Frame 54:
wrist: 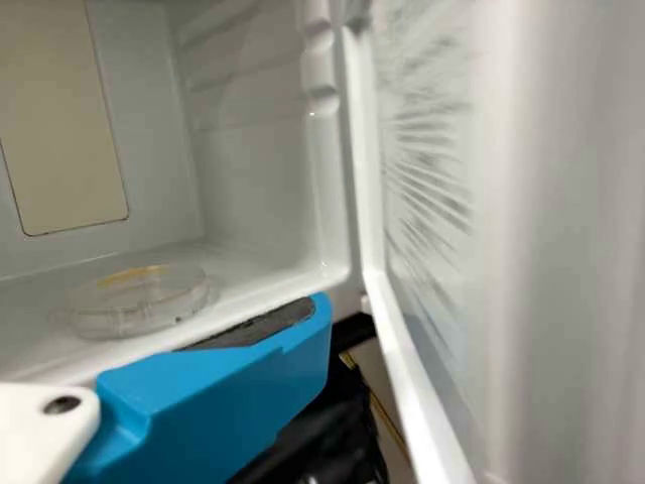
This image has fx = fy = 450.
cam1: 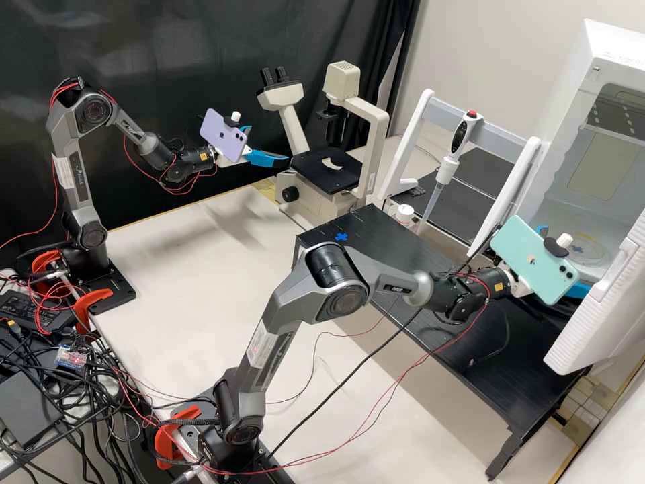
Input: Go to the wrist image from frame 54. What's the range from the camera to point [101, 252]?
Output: 18.5 inches
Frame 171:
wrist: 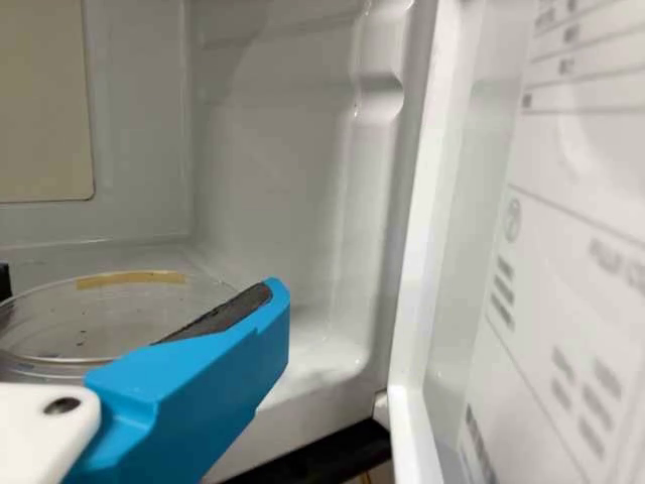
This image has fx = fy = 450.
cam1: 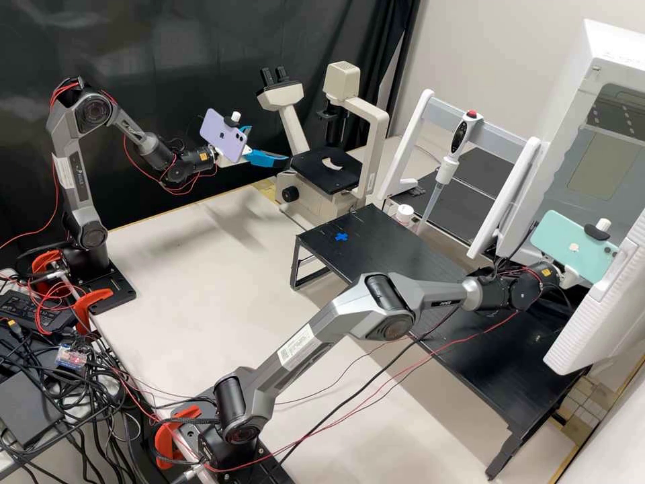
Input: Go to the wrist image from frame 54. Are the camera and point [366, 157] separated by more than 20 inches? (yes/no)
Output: no
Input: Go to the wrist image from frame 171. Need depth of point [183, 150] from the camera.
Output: 15.3 inches
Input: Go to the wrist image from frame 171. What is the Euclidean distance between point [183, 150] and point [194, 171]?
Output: 0.8 inches
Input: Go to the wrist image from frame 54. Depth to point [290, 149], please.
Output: 14.6 inches
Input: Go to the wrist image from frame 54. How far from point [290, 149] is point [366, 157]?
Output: 3.4 inches
